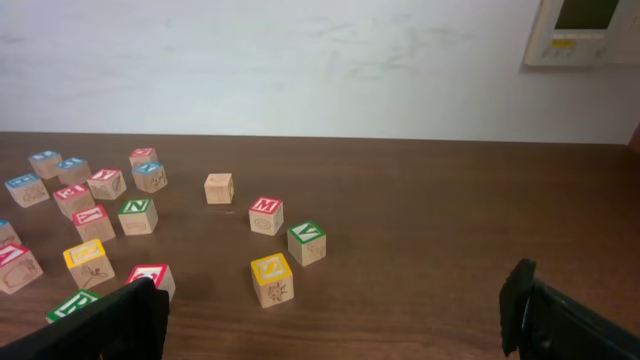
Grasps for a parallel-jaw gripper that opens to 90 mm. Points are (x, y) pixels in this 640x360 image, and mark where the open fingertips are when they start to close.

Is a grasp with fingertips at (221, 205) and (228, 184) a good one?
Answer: Yes

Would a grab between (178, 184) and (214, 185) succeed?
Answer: No

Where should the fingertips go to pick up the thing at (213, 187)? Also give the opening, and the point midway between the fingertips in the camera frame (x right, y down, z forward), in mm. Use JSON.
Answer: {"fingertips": [[201, 195], [240, 195]], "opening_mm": 52, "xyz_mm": [-128, 21, 434]}

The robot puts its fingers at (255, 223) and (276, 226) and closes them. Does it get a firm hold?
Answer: No

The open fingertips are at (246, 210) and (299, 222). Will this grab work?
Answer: Yes

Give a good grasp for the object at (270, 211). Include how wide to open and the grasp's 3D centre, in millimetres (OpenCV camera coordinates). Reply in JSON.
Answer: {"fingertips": [[247, 217], [288, 226]], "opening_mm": 54, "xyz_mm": [-59, 51, 385]}

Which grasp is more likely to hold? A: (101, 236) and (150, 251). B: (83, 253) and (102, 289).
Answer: B

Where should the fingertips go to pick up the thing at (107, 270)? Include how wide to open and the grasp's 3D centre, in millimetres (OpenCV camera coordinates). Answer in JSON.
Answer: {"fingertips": [[60, 284], [121, 257]], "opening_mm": 52, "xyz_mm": [-221, 90, 316]}

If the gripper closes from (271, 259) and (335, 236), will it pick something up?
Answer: Yes

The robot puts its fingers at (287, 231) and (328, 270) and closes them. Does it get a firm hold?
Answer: Yes

